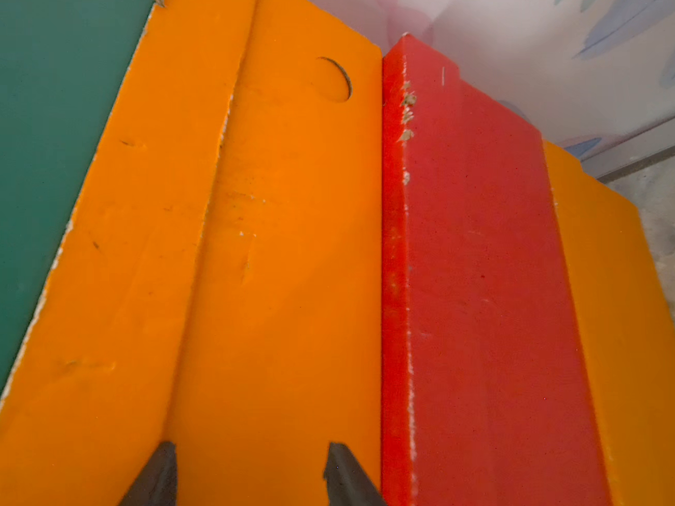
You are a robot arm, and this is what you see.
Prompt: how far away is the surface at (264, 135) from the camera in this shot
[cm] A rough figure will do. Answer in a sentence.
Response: Looking through the camera, the surface at (264, 135) is about 14 centimetres away.

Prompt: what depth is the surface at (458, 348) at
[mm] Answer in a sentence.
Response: The estimated depth of the surface at (458, 348) from the camera is 154 millimetres.

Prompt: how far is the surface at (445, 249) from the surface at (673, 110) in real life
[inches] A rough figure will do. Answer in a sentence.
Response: The distance of the surface at (673, 110) from the surface at (445, 249) is about 11 inches.

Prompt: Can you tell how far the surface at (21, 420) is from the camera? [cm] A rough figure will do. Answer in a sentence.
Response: The surface at (21, 420) is at a depth of 7 centimetres.

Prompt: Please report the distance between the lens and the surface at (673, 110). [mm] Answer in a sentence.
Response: The distance between the lens and the surface at (673, 110) is 332 millimetres.

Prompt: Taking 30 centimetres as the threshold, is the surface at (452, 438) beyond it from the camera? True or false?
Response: false

